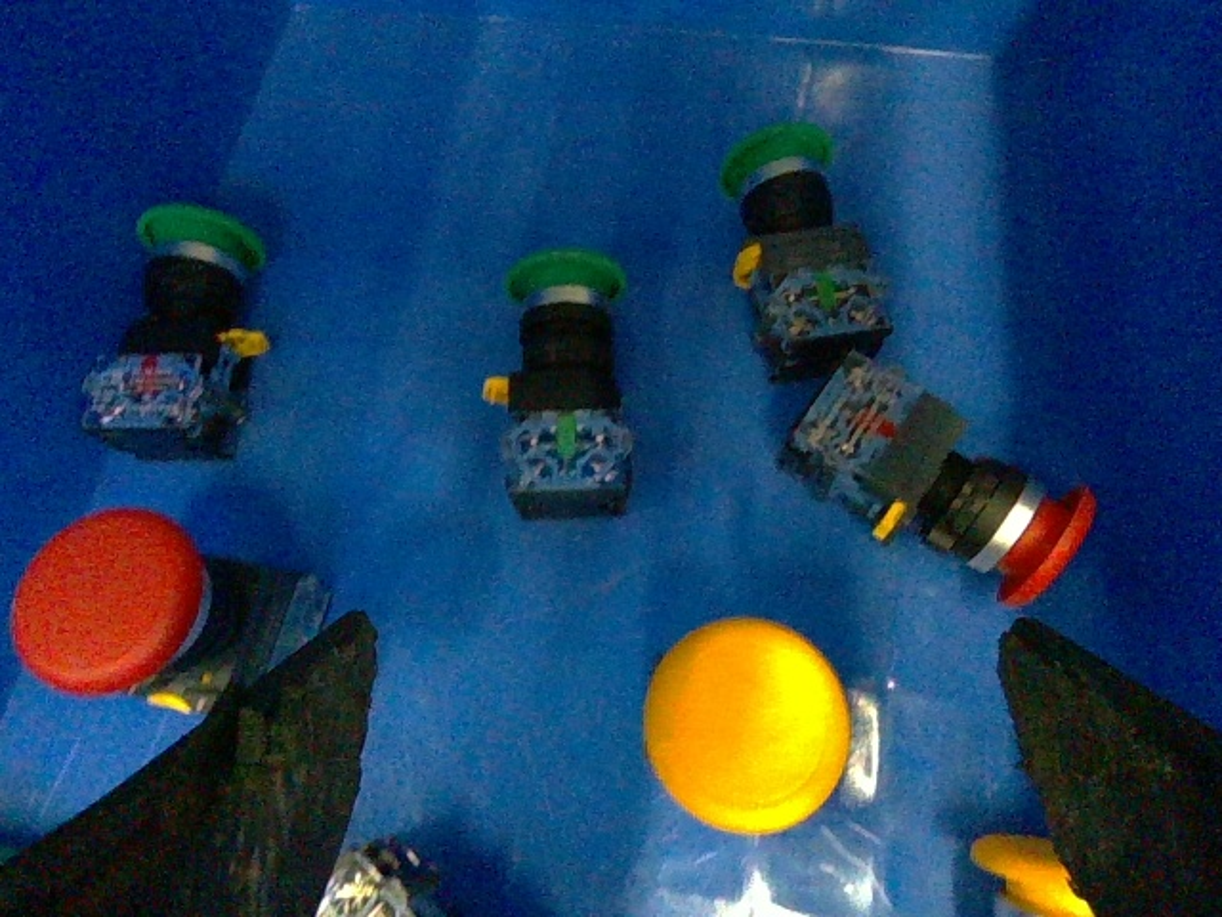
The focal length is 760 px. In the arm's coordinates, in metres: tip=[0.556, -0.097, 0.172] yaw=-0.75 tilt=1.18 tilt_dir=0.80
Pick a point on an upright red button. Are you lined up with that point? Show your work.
Upright red button: pixel (105, 600)
Where the gripper would land, going straight down: (611, 832)
Offset right in the image ≈ -0.111 m
Offset up in the image ≈ 0.028 m
Image right, in the arm's axes = (cos(yaw), sin(yaw)) = (cos(-0.75), sin(-0.75)) = (0.732, -0.682)
Image up, in the arm's axes = (-sin(yaw), cos(yaw)) = (0.682, 0.732)
Move = offset right × image right + offset up × image up = -0.111 × (0.732, -0.682) + 0.028 × (0.682, 0.732) = (-0.062, 0.096) m
Goal = tip + move = (0.556, -0.097) + (-0.062, 0.096) = (0.494, -0.001) m
Distance to move = √((-0.062)² + 0.096²) = 0.114 m
Lined up (within 0.02 m)? 0.114 ≥ 0.02, so no
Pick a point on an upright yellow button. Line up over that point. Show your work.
Upright yellow button: pixel (745, 723)
Where the gripper would land, going straight down: (611, 832)
Offset right in the image ≈ 0.019 m
Offset up in the image ≈ 0.004 m
Image right, in the arm's axes = (cos(yaw), sin(yaw)) = (cos(-0.75), sin(-0.75)) = (0.732, -0.682)
Image up, in the arm's axes = (-sin(yaw), cos(yaw)) = (0.682, 0.732)
Move = offset right × image right + offset up × image up = 0.019 × (0.732, -0.682) + 0.004 × (0.682, 0.732) = (0.017, -0.010) m
Goal = tip + move = (0.556, -0.097) + (0.017, -0.010) = (0.573, -0.107) m
Distance to move = √(0.017² + (-0.010)²) = 0.01972 m
Already lined up (within 0.02 m)? 0.01972 < 0.02, so yes
